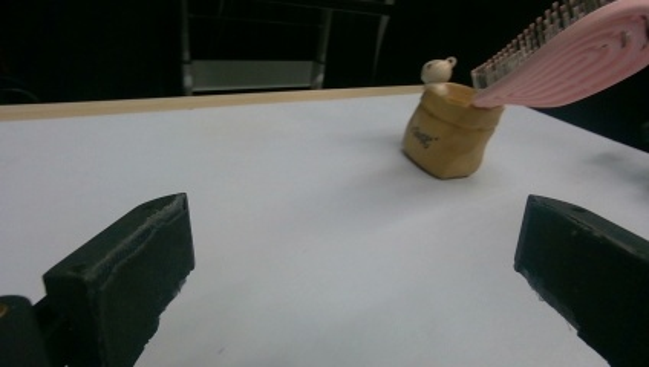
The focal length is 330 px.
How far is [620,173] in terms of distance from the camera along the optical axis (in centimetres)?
42.9

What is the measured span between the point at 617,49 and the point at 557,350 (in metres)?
0.178

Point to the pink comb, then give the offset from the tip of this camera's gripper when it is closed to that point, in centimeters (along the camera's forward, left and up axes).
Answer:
(571, 58), offset (8.6, -14.0, 8.3)

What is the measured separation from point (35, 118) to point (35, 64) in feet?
3.688

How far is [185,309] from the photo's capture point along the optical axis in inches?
7.00

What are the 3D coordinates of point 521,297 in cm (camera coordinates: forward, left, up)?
(22.1, -13.2, -7.6)

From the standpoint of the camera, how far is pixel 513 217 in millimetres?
302

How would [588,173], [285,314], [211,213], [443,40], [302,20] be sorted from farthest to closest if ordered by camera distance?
[302,20], [443,40], [588,173], [211,213], [285,314]

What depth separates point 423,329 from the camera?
0.189 meters

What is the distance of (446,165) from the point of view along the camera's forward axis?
32.5 cm

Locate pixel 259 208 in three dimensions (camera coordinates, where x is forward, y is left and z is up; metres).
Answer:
(0.257, 0.050, -0.019)

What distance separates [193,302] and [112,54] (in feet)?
4.546

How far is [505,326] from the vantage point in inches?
7.85

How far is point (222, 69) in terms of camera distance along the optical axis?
166.0 cm

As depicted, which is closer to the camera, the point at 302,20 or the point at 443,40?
the point at 443,40

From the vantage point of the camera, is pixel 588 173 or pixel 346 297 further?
pixel 588 173

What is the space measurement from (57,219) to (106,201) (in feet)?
0.099

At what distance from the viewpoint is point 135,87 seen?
1338 mm
